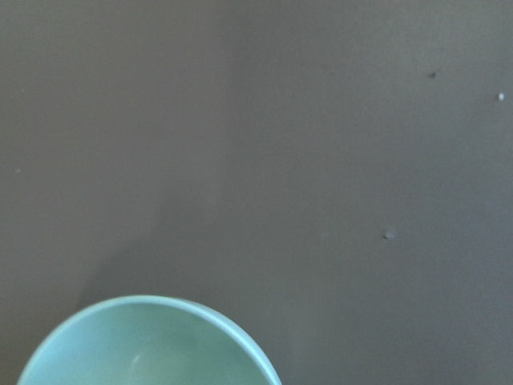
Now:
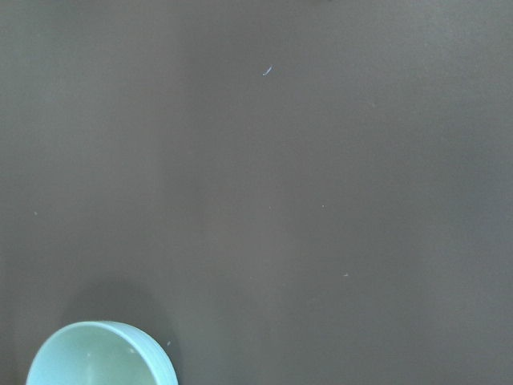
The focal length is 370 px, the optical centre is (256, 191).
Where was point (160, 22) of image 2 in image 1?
out of view
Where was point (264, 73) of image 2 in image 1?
out of view
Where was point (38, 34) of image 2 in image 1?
out of view
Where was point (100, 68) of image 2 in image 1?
out of view
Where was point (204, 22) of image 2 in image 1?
out of view
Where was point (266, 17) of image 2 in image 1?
out of view
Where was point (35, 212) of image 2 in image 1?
out of view
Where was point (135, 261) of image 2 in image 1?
out of view
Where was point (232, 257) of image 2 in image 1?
out of view
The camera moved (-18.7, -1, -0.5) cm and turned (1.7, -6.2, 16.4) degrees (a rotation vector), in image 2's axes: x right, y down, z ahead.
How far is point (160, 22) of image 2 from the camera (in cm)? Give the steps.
In image 1: out of view, so can't triangulate
Depth: about 36.4 cm
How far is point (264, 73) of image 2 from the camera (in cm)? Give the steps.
In image 1: out of view, so can't triangulate
Depth: about 32.5 cm
